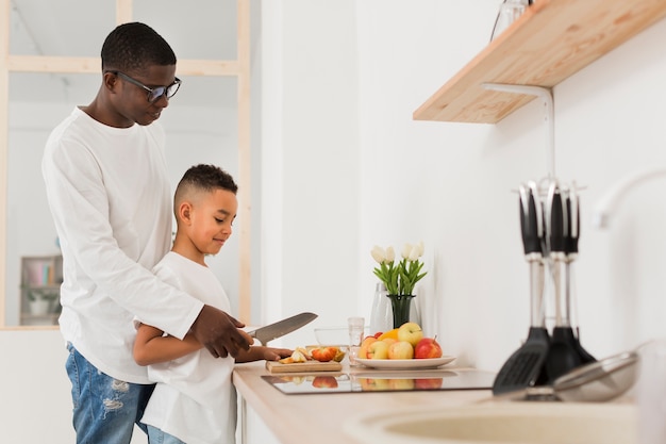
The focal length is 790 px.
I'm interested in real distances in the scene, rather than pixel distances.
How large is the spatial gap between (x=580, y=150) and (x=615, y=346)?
335 millimetres

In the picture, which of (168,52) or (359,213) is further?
(359,213)

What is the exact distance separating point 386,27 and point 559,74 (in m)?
1.39

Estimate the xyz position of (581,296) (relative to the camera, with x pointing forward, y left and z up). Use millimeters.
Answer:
(1333, -420, -126)

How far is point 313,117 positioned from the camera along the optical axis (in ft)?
10.1

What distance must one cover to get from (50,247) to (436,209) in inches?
95.8

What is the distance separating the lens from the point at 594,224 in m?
0.68

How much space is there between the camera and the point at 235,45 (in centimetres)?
406

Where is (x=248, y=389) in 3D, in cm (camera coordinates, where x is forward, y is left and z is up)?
(147, 16, -31)

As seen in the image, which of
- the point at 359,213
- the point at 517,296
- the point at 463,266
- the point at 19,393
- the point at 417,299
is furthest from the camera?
the point at 19,393

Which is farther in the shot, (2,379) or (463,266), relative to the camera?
(2,379)

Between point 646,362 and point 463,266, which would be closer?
point 646,362

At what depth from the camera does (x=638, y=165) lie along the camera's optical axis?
1.16 m

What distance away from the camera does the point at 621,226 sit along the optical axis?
1214mm

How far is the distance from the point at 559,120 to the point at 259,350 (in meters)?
1.00

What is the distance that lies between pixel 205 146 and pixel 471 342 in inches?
96.1

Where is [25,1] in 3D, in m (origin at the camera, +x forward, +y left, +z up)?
(3.92, 1.53, 1.10)

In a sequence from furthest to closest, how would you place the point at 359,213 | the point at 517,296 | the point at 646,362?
the point at 359,213, the point at 517,296, the point at 646,362

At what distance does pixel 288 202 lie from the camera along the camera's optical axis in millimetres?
3010

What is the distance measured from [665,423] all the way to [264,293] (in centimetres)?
301

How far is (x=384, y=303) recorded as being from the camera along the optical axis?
2.15 m

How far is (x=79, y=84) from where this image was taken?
3936 millimetres

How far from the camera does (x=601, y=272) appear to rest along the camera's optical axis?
4.16 ft
